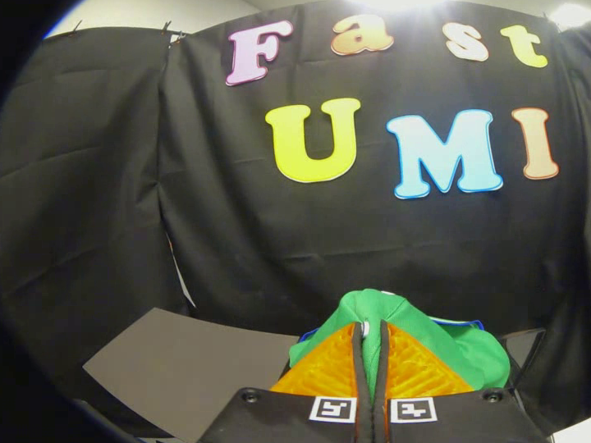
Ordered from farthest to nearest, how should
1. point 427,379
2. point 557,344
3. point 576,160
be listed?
point 557,344, point 576,160, point 427,379

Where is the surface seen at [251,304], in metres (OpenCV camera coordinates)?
(-0.191, 0.368, 0.989)

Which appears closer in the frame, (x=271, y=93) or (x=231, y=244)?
(x=271, y=93)

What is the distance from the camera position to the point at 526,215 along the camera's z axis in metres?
0.64

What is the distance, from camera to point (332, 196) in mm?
842

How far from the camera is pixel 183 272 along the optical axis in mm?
967

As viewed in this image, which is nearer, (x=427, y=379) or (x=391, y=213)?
(x=427, y=379)

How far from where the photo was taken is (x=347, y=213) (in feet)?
2.74

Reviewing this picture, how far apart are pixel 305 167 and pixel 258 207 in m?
0.22

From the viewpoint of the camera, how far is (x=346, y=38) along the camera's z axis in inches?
28.01

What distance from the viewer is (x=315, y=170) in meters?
0.84

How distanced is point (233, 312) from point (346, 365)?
1.01 meters

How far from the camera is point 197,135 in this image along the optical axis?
2.871 ft

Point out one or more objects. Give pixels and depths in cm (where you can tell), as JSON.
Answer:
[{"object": "black cloth wall", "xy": [338, 240], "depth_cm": 85.9}, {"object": "grey flat panel", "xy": [190, 371]}]

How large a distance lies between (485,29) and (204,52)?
111.1 cm

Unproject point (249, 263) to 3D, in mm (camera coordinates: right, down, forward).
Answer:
(-178, 176, 962)

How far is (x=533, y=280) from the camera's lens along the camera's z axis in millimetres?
676

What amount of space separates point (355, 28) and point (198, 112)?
2.204 ft
